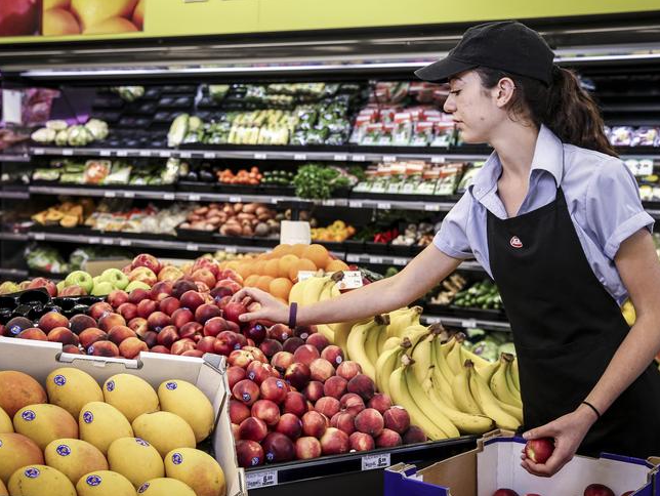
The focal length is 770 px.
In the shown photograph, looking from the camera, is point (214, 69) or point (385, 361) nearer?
point (385, 361)

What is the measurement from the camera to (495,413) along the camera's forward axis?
2.32m

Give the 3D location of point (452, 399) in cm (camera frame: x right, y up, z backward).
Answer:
(38, -47, -241)

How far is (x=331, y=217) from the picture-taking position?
653 centimetres

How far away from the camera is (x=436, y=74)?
1.87m

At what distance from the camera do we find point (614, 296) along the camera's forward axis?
1866mm

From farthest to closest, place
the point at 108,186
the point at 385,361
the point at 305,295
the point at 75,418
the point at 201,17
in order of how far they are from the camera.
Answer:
the point at 108,186, the point at 201,17, the point at 305,295, the point at 385,361, the point at 75,418

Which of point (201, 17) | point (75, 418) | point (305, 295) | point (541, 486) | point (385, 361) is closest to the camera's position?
point (75, 418)

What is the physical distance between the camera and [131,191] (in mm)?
6699

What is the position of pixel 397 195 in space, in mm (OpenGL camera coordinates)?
(495, 390, -5672)

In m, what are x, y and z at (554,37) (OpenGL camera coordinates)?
(1.41, 1.32, -4.80)

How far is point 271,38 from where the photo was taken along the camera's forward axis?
5.64 metres

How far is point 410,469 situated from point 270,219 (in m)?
4.87

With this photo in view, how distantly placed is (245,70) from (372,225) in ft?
5.38

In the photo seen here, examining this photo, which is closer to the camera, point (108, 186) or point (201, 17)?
point (201, 17)

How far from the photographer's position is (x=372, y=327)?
2.56 m

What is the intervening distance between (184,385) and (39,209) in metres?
6.29

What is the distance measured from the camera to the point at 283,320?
7.76 ft

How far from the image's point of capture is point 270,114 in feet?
21.6

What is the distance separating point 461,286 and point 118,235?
3039 mm

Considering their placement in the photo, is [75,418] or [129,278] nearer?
[75,418]

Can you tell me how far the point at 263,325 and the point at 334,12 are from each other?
3.46 metres

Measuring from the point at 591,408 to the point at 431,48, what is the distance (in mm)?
3911
